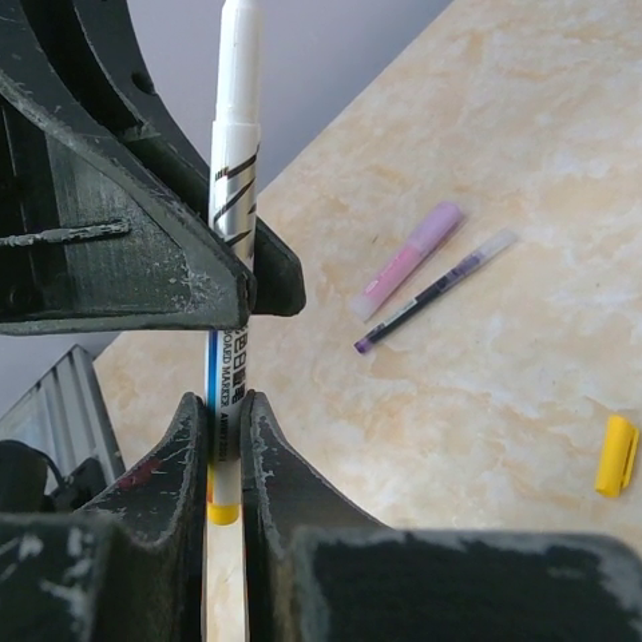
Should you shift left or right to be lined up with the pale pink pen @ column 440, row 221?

Right

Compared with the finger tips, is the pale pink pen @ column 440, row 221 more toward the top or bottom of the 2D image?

Top

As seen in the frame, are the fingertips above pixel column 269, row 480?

Yes

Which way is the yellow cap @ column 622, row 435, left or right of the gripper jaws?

Right

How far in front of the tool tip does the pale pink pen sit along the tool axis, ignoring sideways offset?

27.6 centimetres

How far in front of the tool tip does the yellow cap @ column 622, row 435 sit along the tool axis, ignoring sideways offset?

6.8 centimetres

